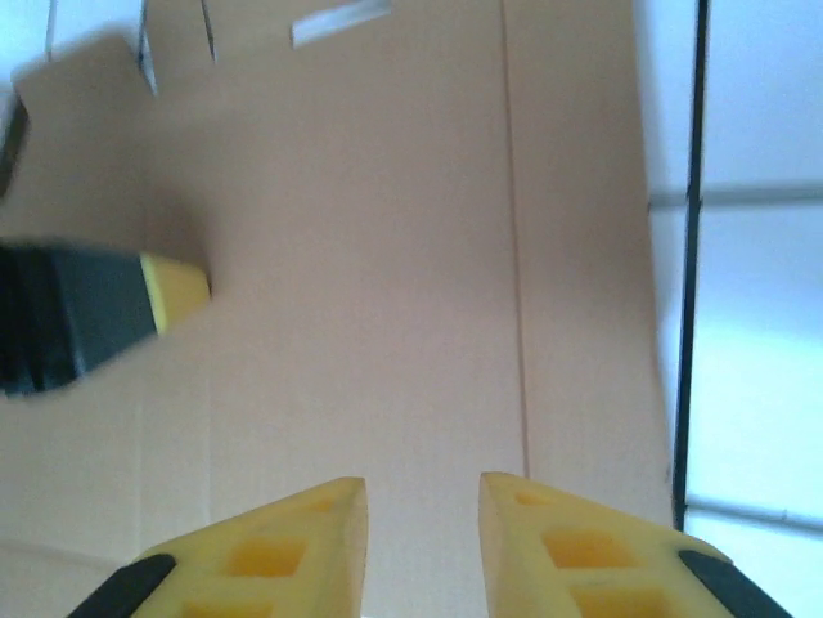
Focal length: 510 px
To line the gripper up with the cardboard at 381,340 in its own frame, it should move 15 millimetres left and 34 millimetres down.
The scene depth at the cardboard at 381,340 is 216 millimetres.
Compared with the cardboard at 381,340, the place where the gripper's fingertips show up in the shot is lower.
